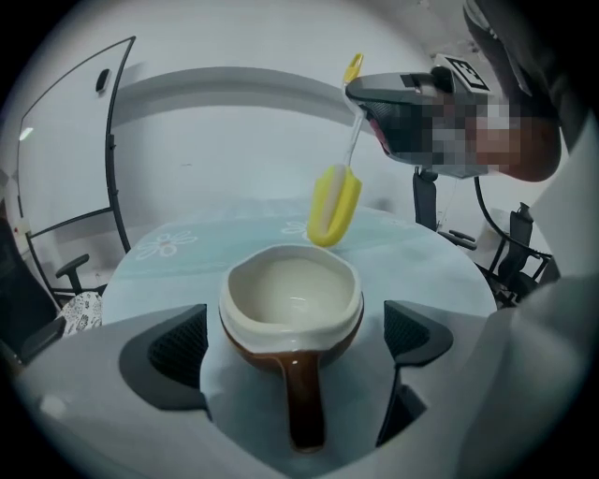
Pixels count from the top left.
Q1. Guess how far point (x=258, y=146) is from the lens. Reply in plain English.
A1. Looking through the camera, point (x=258, y=146) is about 774 mm away.

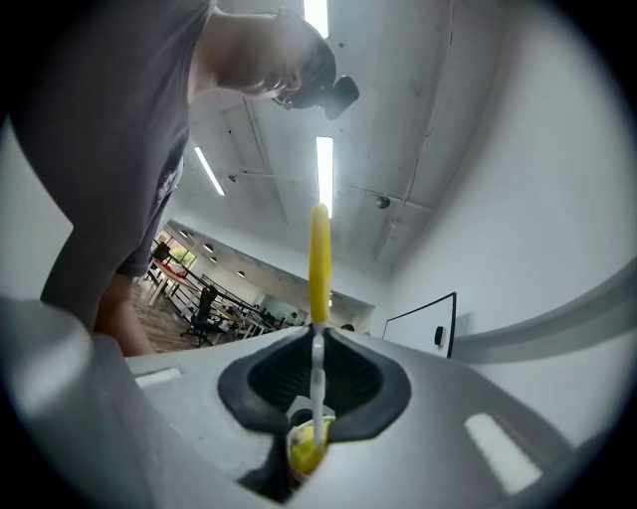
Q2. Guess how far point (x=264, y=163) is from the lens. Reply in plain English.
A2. Looking through the camera, point (x=264, y=163) is about 2562 mm away.

